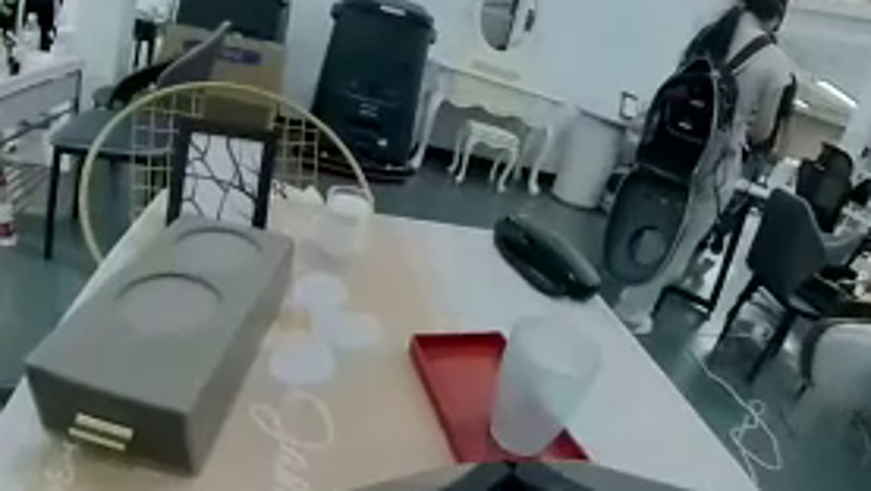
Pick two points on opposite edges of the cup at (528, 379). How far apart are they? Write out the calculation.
Physical span ≈ 6.7 cm
Opposite edges: (502, 366), (578, 404)
Span in the image = sqrt((578 - 502)^2 + (404 - 366)^2) = 85 px
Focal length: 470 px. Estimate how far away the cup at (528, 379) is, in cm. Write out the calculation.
Distance from the camera = focal length * physical span / span in the image = 470 * 6.7 / 85 = 37.0 cm
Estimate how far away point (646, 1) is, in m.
3.56
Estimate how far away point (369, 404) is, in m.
0.37
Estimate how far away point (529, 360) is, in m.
0.35
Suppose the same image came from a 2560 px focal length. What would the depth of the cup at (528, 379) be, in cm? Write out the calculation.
Distance from the camera = focal length * physical span / span in the image = 2560 * 6.7 / 85 = 201.8 cm
